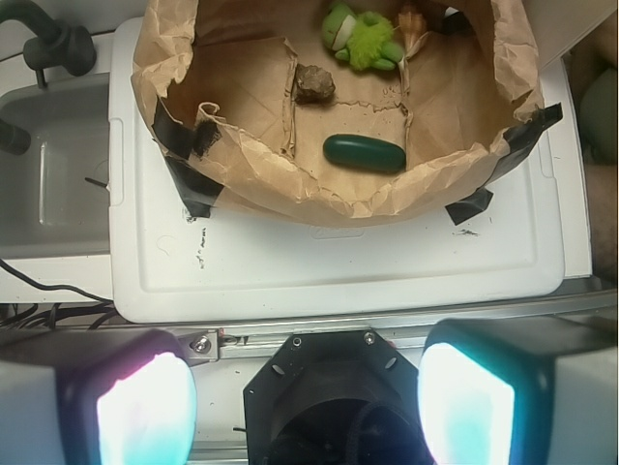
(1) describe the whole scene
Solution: An open brown paper bag, held with black tape, sits on a white plastic lid or board and contains a dark green capsule-shaped object, a brown rock-like lump and a fuzzy green toy. A grey sink-like basin with a dark faucet is on the left, with some black cables below it. The gripper's two brightly lit fingertips and a black mount show along the bottom edge.
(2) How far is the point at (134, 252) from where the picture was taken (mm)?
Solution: approximately 292 millimeters
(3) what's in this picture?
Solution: A top-down view of an open brown paper bag holding a few small items, on a white plastic surface with the gripper's glowing fingertips in the foreground.
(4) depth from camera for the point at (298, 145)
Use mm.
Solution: approximately 292 millimeters
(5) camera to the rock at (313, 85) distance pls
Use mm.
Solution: approximately 281 millimeters
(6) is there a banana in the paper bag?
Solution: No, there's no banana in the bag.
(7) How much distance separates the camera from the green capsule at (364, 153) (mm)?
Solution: approximately 273 millimeters
